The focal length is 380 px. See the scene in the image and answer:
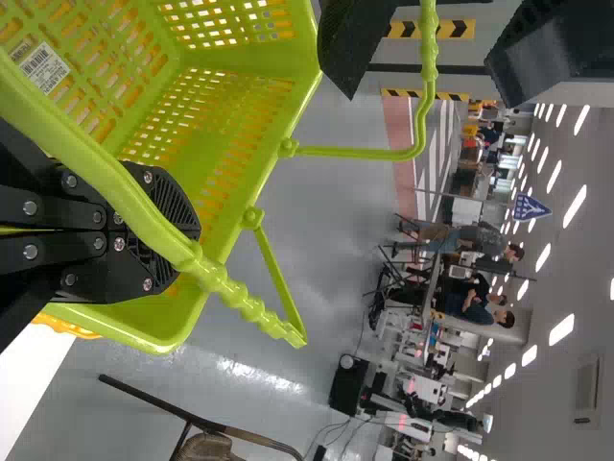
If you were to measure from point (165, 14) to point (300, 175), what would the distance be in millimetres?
2088

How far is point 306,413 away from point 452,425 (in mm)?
1464

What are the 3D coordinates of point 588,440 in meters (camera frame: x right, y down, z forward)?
(3.044, 2.334, 4.126)

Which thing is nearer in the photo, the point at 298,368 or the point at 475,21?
the point at 475,21

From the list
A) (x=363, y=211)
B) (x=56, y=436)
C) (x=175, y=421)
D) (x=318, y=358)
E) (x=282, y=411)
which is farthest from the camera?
(x=363, y=211)

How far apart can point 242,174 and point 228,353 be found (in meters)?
1.911

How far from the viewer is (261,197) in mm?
2090

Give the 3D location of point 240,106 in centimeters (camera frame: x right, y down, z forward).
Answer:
(-7.5, -13.0, 40.2)

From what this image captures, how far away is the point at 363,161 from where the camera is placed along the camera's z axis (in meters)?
3.650

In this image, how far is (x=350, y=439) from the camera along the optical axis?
5.336m

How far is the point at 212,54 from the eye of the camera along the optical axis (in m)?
0.422

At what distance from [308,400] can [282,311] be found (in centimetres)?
131.2

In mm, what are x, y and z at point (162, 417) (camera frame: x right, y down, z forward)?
(-664, 846, 1676)

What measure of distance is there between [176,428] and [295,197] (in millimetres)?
1456

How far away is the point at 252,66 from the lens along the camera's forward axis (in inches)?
16.37

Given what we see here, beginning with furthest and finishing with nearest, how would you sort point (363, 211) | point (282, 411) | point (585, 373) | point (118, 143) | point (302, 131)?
1. point (585, 373)
2. point (363, 211)
3. point (282, 411)
4. point (302, 131)
5. point (118, 143)

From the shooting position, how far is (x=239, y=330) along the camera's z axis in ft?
6.983

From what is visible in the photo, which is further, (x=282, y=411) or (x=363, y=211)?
(x=363, y=211)

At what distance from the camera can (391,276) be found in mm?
5285

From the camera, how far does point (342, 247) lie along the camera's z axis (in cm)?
350.6

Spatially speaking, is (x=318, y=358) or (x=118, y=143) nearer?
(x=118, y=143)

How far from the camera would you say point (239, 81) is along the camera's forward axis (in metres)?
0.422

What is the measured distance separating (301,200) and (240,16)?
2194 millimetres
